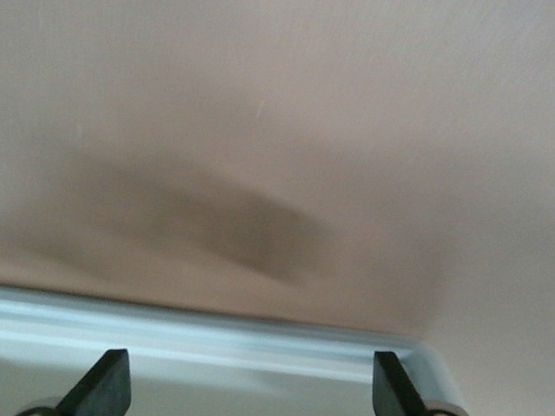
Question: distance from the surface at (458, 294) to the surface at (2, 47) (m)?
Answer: They're about 0.242 metres apart.

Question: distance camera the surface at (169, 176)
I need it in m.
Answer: It's 0.191 metres away.

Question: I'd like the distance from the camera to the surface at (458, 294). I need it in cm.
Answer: 21.8 centimetres from the camera.

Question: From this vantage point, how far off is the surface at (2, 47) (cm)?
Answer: Looks like 16.9 centimetres.

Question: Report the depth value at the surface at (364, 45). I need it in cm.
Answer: 16.5 centimetres or so.

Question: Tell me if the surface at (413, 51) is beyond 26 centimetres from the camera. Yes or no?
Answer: No.

